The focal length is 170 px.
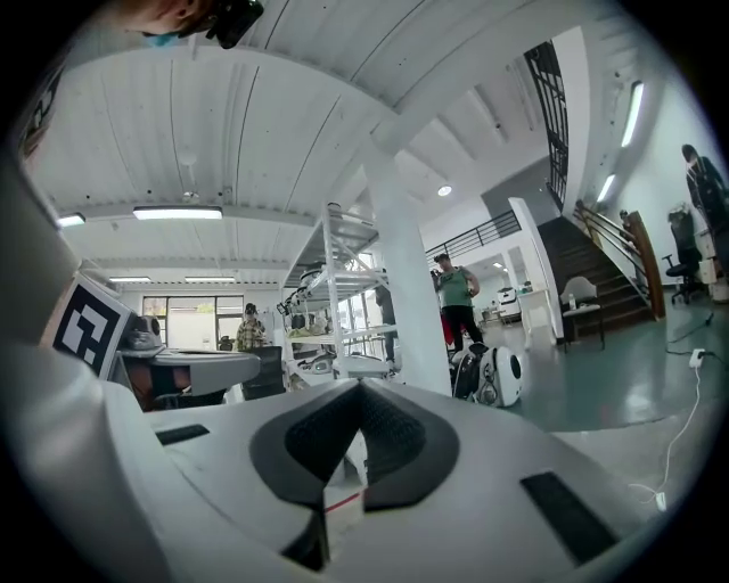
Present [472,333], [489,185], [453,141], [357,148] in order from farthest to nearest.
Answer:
1. [489,185]
2. [453,141]
3. [472,333]
4. [357,148]

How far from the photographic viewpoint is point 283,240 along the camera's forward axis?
2.875 metres

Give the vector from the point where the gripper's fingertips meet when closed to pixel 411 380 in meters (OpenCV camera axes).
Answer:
(0.314, 0.519, 0.892)

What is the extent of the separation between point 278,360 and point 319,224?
144.7 centimetres

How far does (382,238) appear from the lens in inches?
48.32

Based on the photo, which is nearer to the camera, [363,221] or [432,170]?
[363,221]

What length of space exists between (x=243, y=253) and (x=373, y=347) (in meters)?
3.554

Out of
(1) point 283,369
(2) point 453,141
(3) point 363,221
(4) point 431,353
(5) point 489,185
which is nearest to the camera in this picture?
(4) point 431,353

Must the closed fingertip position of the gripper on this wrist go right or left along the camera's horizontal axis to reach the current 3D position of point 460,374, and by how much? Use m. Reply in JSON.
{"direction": "right", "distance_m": 0.664}

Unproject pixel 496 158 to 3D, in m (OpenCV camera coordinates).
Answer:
(4.228, -4.225, 3.842)

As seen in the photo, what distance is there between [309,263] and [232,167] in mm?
1321

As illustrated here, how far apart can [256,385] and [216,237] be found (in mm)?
2420

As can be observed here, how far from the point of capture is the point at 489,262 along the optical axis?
485.4 cm

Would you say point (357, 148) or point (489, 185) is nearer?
point (357, 148)

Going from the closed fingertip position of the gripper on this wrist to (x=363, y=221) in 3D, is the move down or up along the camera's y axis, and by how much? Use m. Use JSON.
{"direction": "up", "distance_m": 0.593}

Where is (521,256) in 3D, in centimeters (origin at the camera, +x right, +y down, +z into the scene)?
(466.3, -101.6, 398.2)

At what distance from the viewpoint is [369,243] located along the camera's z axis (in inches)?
60.73

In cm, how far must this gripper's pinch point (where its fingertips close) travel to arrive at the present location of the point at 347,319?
614.6

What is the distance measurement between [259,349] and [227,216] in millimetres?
1652

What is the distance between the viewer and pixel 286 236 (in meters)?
2.776

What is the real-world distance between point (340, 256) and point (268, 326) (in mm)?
3824

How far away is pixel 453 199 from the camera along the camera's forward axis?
17.248 feet

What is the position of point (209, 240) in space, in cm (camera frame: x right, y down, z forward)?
(-262.8, -85.6, 227.9)

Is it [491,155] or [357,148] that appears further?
[491,155]

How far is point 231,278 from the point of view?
3338 millimetres

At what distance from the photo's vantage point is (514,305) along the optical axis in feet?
11.244

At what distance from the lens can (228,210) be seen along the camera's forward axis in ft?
5.649
